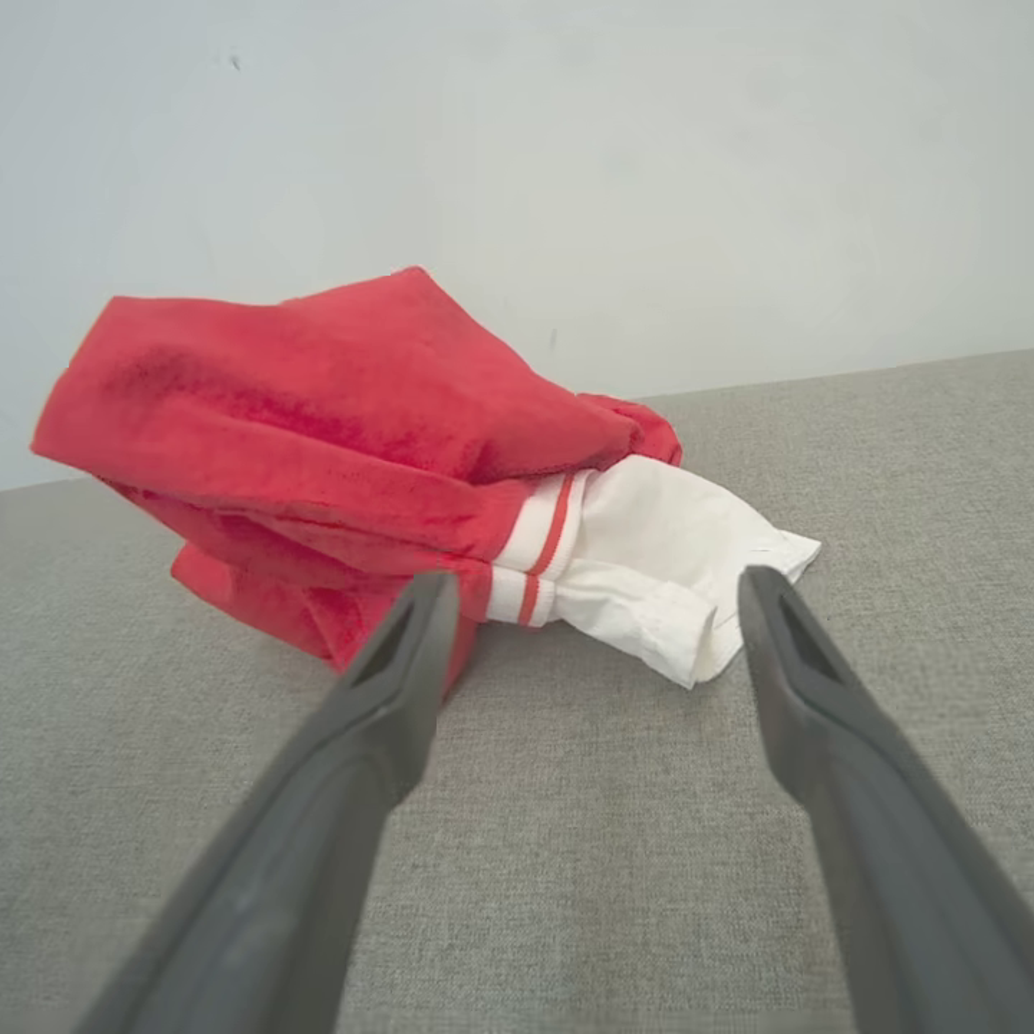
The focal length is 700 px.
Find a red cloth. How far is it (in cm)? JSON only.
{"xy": [323, 428], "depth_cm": 19.3}
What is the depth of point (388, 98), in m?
0.518
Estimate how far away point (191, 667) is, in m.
0.296
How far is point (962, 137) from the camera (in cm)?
50.6
